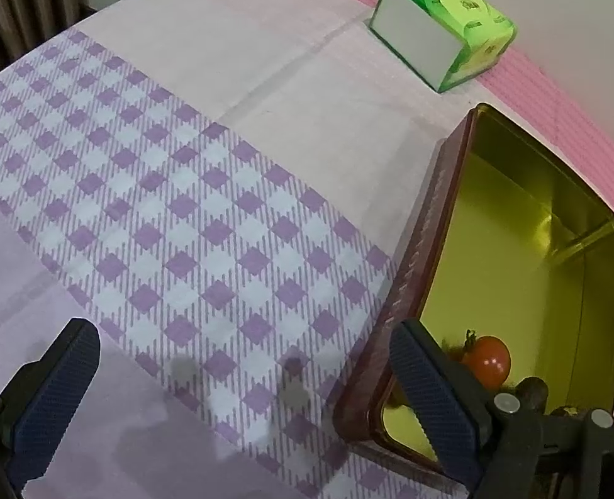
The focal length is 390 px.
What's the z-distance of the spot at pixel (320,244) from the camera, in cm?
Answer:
Roughly 22.4 centimetres.
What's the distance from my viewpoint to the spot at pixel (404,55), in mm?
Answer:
Depth: 320 millimetres.
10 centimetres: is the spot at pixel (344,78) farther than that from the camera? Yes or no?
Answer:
yes
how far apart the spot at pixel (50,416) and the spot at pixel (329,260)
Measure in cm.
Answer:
Close to 17.1 centimetres.
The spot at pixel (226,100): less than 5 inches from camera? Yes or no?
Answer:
no
